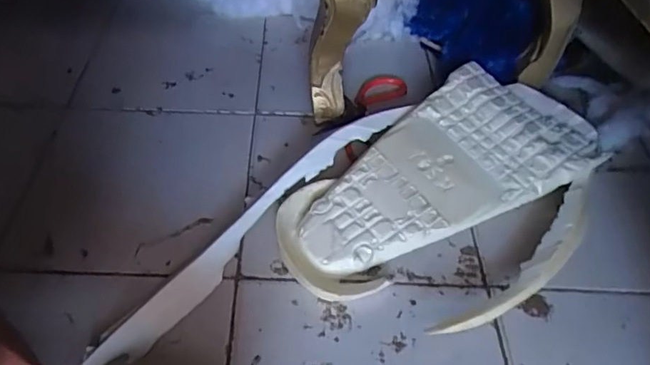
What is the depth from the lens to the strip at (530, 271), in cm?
65.2
